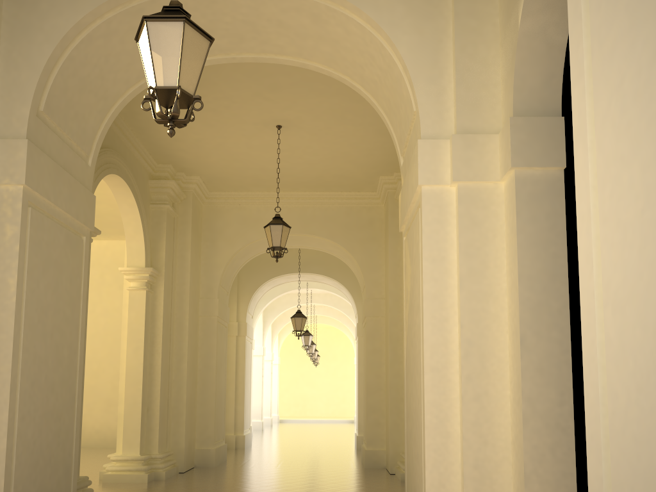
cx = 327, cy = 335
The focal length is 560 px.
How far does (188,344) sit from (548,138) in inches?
373

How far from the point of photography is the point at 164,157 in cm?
1169

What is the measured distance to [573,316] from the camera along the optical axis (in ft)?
14.5

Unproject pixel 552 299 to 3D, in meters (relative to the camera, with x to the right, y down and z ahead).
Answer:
(1.81, -0.29, 4.52)

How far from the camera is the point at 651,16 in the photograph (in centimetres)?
140

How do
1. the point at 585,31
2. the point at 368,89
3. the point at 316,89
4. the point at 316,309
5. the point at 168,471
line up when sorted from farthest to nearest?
1. the point at 316,309
2. the point at 168,471
3. the point at 316,89
4. the point at 368,89
5. the point at 585,31

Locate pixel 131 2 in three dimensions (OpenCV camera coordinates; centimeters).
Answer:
(-191, -323, 545)

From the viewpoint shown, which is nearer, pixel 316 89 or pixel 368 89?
pixel 368 89

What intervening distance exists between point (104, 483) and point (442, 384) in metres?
8.16

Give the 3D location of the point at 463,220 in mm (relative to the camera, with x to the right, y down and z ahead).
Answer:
(1183, -1008, 4900)

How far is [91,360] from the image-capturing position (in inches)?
707

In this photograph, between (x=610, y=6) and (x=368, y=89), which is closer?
(x=610, y=6)

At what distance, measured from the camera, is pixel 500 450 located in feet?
15.4

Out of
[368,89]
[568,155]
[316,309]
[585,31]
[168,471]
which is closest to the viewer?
[585,31]

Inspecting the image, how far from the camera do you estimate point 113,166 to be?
981 cm

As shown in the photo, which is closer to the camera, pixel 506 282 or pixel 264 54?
pixel 506 282

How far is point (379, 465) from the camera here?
13070mm

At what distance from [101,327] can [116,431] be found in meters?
3.36

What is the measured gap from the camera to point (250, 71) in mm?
8544

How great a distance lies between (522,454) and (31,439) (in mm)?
4374

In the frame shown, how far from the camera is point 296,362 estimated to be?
131 feet

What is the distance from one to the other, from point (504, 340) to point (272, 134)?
745 cm

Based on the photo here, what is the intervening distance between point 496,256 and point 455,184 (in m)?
0.74
